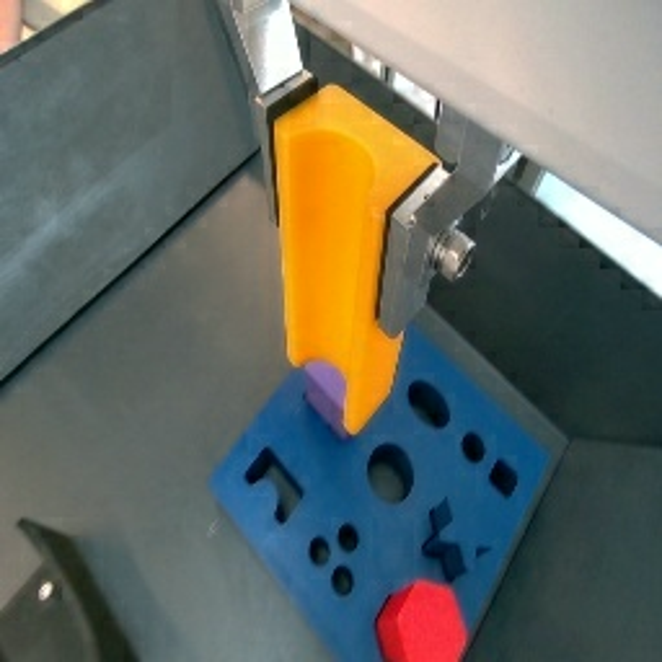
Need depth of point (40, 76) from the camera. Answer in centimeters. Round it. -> Around 46 cm
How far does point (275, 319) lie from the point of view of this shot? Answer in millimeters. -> Around 489 mm
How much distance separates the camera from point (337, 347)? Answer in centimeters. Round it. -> Around 19 cm
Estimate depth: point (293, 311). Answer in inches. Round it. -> Around 7 in
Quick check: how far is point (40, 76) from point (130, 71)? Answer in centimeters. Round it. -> Around 10 cm
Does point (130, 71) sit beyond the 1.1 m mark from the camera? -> No
